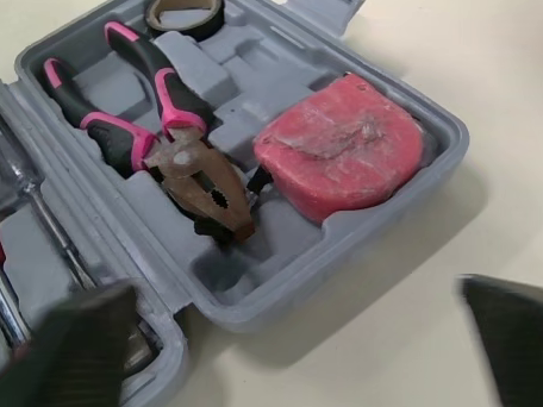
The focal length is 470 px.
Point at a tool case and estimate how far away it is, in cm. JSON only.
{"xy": [274, 52], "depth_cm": 22.6}
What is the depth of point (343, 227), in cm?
16.5
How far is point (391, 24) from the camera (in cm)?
23.8
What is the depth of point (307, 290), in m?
0.16
